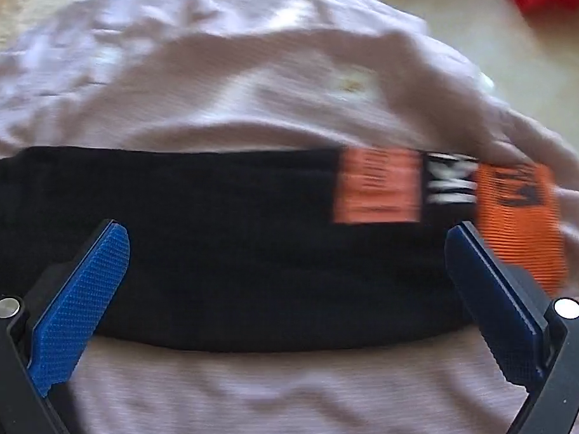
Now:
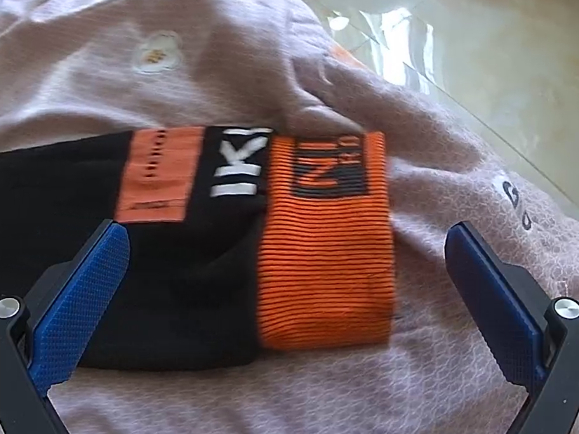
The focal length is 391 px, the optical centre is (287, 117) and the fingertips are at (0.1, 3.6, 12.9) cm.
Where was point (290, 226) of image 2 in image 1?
[495, 228]
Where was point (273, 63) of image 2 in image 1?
[472, 106]
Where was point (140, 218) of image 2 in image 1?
[366, 219]
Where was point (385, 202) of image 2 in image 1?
[556, 213]
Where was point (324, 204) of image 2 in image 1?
[518, 212]
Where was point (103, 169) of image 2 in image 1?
[318, 177]
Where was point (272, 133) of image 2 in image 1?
[475, 160]
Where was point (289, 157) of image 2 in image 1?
[488, 178]
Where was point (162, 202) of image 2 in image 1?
[387, 206]
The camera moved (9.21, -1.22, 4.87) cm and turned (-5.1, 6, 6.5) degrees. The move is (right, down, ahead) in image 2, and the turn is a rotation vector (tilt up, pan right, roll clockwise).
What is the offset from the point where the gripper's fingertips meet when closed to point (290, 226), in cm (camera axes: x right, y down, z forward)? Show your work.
In image 1: (495, 228)
Lens distortion: too large to triangulate
Estimated depth: about 14.0 cm
Right of the camera = (x - centre x) * depth / focal length = (290 - 287) * 14.0 / 391 = 0.1 cm
Down from the camera = (y - centre y) * depth / focal length = (226 - 117) * 14.0 / 391 = 3.9 cm
From the fingertips = (right, down, depth) - fingertips = (0.1, 3.9, 14.0) - (0.1, 3.6, 12.9) = (0.0, 0.3, 1.1) cm
If I closed now, would that point be between the fingertips? maybe
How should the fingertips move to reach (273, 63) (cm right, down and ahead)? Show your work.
In image 1: (472, 106)
Lens distortion: too large to triangulate
Estimated depth: about 17.1 cm
Right of the camera = (x - centre x) * depth / focal length = (273 - 287) * 17.1 / 391 = -0.6 cm
Down from the camera = (y - centre y) * depth / focal length = (63 - 117) * 17.1 / 391 = -2.4 cm
From the fingertips = (right, down, depth) - fingertips = (-0.6, -2.4, 17.1) - (0.1, 3.6, 12.9) = (-0.7, -6.0, 4.2) cm
If I closed now, would that point be between the fingertips? no
